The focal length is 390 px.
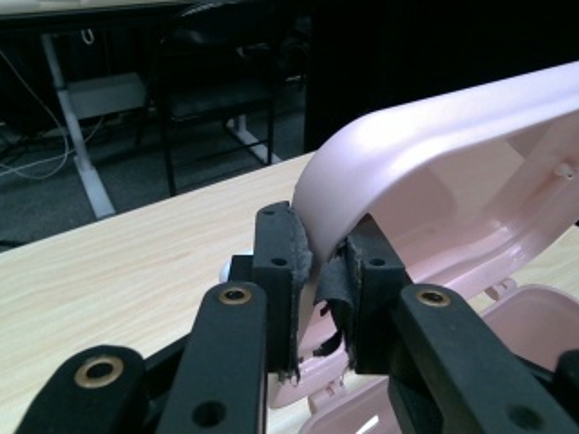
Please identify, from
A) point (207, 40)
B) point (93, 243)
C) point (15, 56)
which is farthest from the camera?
point (15, 56)

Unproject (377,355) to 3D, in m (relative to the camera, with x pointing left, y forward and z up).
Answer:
(-0.018, 0.082, -0.029)

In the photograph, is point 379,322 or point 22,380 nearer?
point 379,322

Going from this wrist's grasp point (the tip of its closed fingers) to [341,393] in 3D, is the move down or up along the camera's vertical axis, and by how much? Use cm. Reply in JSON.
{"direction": "down", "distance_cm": 8.4}

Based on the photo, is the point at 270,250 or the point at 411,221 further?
the point at 411,221

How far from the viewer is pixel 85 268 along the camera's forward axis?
16.99 inches

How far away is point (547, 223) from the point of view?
25.5 centimetres

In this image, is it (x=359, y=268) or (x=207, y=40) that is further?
(x=207, y=40)

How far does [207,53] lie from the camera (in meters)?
1.23

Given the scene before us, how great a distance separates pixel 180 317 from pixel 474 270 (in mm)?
272

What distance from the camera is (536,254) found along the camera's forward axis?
27.0 centimetres

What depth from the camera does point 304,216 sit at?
10.0 centimetres

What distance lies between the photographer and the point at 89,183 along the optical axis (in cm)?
156.1

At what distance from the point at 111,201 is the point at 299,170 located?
3.729 ft

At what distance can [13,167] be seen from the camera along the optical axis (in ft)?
5.47

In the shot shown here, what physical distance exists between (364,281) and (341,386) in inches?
5.85

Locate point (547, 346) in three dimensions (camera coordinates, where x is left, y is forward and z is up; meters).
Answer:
(-0.182, 0.280, -0.092)

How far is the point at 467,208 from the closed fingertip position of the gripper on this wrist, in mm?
146

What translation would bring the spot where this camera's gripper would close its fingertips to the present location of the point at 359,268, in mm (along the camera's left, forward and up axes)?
(-7, -34, -3)

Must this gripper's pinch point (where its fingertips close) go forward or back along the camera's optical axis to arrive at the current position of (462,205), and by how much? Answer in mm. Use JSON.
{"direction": "forward", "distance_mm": 106}

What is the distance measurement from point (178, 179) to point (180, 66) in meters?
0.57

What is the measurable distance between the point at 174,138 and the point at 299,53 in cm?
79.4

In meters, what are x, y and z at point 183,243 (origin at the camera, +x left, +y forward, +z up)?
(0.128, 0.472, -0.032)

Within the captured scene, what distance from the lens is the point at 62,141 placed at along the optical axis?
1855mm

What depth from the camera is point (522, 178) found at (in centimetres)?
22.6

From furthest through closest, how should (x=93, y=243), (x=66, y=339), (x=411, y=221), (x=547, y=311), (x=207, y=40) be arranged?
(x=207, y=40), (x=93, y=243), (x=66, y=339), (x=547, y=311), (x=411, y=221)

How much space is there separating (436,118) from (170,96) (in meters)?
1.32
